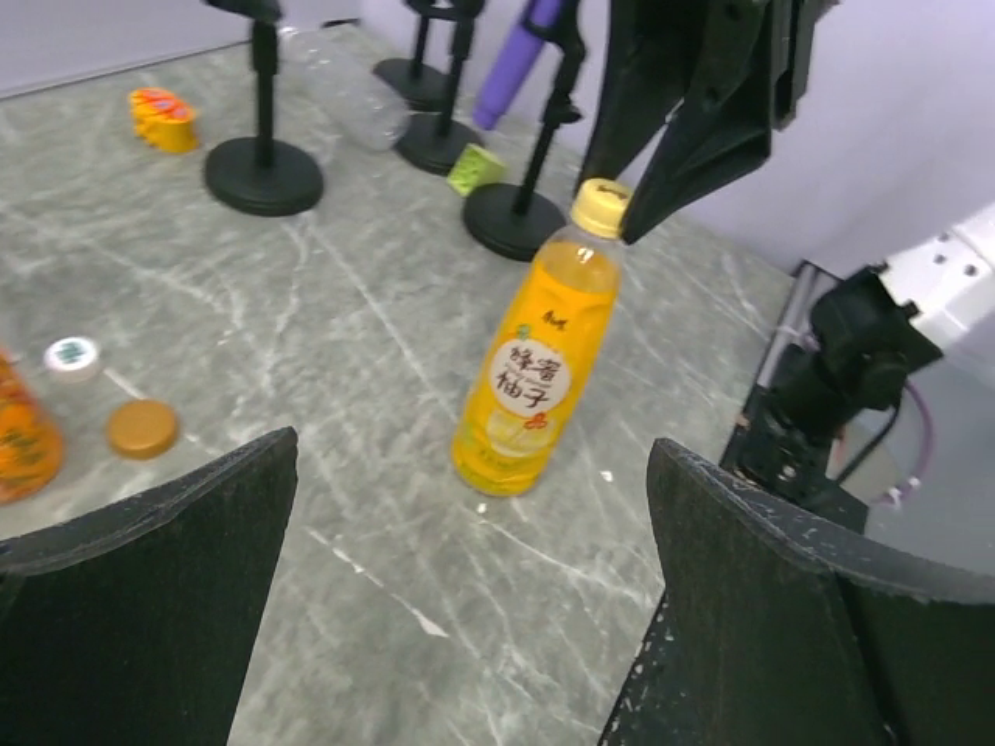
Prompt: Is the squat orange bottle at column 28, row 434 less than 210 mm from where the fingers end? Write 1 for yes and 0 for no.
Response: 0

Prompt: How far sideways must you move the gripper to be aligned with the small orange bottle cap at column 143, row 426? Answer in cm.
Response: 21.6 cm to the left, more or less.

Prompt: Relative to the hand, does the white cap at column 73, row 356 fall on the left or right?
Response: Left, I think.

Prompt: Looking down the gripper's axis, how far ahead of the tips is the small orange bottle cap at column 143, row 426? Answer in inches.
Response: Looks like 5.2 in.

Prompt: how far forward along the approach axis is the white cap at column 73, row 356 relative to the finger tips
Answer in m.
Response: 0.177 m.

